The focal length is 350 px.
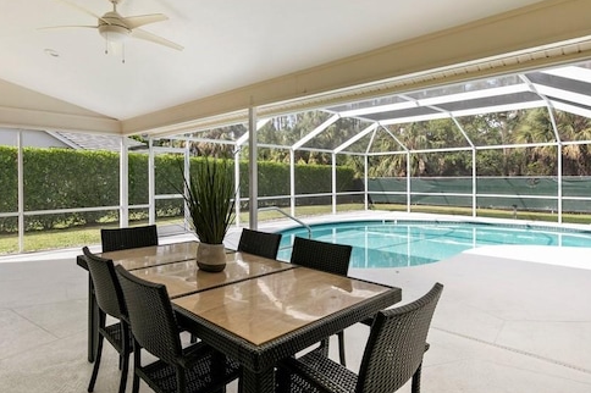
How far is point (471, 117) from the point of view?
10.8 meters

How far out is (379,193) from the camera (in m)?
12.3

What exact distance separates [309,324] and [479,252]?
570cm

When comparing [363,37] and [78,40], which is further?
[78,40]

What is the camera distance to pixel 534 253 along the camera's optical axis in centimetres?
616

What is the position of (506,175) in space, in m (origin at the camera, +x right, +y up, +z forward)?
(6.85, 0.73, 12.01)

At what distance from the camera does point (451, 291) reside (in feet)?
13.9

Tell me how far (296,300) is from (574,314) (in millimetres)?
3246

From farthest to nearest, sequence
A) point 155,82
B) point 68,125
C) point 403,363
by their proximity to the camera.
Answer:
point 68,125 → point 155,82 → point 403,363

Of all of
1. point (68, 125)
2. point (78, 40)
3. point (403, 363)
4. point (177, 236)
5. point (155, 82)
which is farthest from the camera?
point (177, 236)

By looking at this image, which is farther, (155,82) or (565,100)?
(565,100)

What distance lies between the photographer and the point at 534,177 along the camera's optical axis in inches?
393

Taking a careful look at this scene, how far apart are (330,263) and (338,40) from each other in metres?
2.18

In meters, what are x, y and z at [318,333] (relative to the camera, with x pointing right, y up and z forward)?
(0.09, -0.56, 1.48)

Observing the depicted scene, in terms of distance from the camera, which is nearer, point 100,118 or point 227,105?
point 227,105

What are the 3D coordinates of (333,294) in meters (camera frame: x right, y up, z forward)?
(0.19, -0.50, 1.86)

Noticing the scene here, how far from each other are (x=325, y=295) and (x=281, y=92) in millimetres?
3141

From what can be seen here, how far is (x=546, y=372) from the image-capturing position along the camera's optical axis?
8.51ft

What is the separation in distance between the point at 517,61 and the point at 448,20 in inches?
25.6

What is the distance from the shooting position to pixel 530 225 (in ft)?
31.7

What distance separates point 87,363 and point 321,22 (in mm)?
3312

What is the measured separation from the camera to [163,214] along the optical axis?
8.47 meters

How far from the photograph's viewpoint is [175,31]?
345cm
